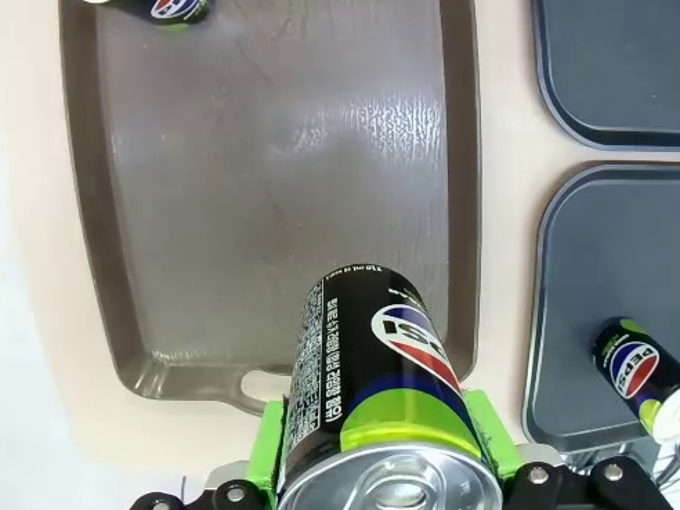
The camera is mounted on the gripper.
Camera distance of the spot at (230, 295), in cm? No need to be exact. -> 38
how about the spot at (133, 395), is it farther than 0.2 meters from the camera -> yes
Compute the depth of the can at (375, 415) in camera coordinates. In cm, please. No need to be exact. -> 10
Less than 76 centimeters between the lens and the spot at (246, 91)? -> yes
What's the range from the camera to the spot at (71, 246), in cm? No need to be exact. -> 37
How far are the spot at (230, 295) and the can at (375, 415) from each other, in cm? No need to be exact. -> 29
